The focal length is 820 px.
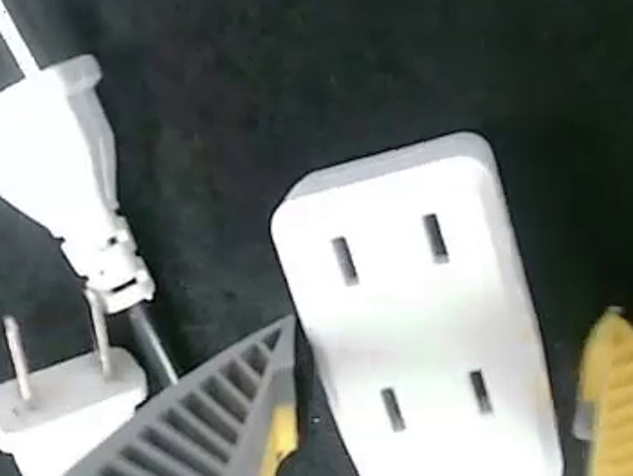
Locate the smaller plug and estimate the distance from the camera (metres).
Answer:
(62, 401), 0.131 metres

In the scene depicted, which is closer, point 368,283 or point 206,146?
point 368,283

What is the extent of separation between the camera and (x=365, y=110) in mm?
123

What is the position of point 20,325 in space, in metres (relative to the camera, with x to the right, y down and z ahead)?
(-0.053, 0.015, 0.149)

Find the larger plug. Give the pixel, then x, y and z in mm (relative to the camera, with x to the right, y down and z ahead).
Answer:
(33, 136), at (-42, -15, 124)

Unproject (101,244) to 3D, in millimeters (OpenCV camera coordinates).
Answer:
(-34, 1, 131)

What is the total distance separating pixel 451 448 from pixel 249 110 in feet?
0.19

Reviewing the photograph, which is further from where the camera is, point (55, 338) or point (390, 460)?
point (55, 338)

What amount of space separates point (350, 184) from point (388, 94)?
2.4cm

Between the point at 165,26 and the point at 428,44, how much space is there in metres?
0.04

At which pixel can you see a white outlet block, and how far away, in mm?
[413, 336], 107 mm

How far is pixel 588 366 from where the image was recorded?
4.43 inches

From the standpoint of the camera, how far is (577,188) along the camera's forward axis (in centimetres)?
11.7

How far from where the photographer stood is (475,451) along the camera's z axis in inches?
4.37

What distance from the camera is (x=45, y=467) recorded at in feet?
0.45

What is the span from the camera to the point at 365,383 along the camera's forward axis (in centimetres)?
11.0

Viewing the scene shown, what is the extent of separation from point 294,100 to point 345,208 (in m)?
0.03

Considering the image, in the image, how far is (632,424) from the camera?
0.314 ft

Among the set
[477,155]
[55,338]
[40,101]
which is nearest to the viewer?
[477,155]

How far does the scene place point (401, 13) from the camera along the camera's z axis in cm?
11.7
